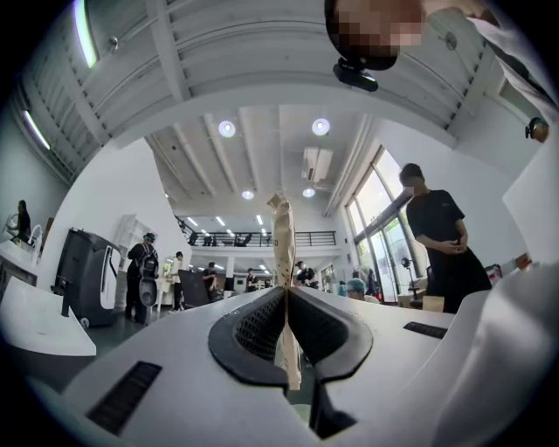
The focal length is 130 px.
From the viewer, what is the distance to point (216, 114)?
3.472 meters

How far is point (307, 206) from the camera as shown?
6.577 m

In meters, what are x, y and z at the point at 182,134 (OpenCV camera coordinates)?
(-3.761, -3.328, 3.674)

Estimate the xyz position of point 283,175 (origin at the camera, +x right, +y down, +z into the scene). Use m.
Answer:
(0.034, -2.129, 5.685)

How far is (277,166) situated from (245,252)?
402.4 centimetres

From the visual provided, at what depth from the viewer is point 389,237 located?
3.184 meters

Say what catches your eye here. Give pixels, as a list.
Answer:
- wrapper (281,250)

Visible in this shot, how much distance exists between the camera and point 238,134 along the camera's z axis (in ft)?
13.705

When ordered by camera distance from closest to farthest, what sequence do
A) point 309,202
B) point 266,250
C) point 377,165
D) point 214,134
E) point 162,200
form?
point 162,200
point 377,165
point 214,134
point 266,250
point 309,202

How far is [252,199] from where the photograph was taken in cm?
643.0

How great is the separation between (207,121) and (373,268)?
24.322 ft

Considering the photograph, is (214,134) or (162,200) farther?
(214,134)

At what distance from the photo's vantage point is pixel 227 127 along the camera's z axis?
3163 mm

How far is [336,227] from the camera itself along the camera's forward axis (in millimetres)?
6067

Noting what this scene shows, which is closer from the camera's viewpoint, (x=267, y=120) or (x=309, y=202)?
(x=267, y=120)

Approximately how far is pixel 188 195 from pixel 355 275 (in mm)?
8540

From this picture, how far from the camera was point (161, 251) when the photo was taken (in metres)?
2.658

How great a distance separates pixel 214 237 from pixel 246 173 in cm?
352.7
